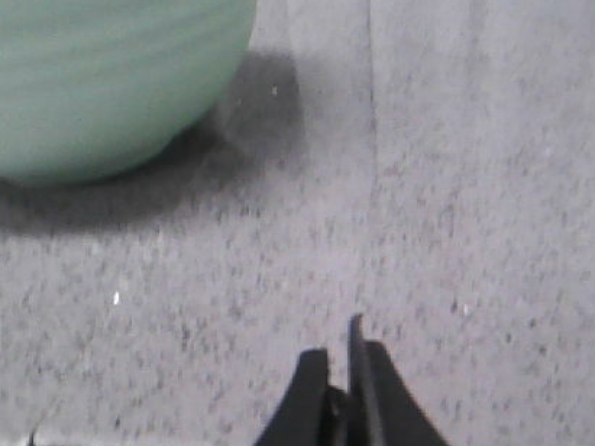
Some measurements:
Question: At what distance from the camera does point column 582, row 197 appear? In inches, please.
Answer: About 10.4 inches.

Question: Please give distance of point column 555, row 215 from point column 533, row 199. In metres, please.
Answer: About 0.013 metres.

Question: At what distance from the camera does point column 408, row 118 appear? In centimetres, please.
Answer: About 33.5 centimetres.

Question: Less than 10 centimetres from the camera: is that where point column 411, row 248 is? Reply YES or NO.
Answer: NO.

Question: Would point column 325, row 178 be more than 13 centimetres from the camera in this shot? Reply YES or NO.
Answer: YES.

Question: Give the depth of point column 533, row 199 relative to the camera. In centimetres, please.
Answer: About 26.7 centimetres.

